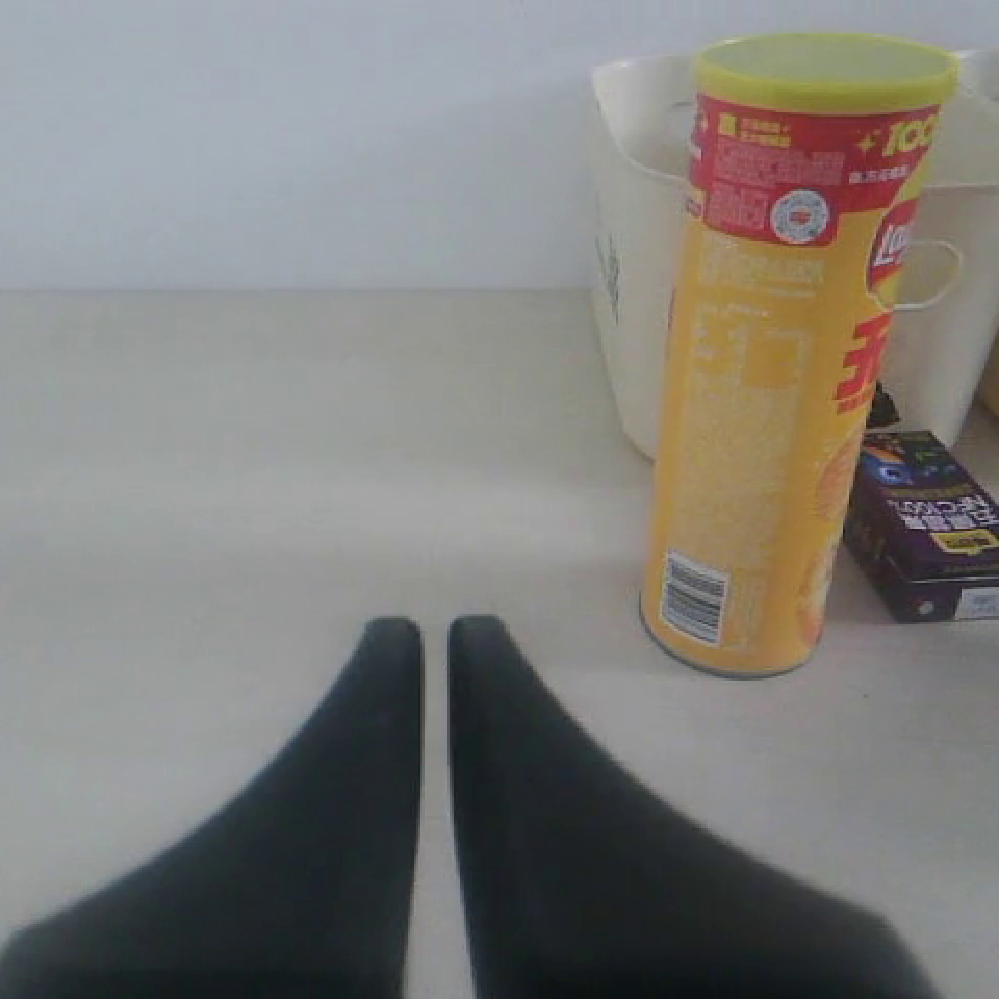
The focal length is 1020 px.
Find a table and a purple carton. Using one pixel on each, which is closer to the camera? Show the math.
Table: at (92, 456), depth ≈ 51.0 cm
Purple carton: at (939, 554), depth ≈ 37.0 cm
Compare the depths: 37.0 < 51.0
Closer: purple carton
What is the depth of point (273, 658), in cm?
38.3
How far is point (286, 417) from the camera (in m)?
0.54
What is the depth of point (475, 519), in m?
0.45
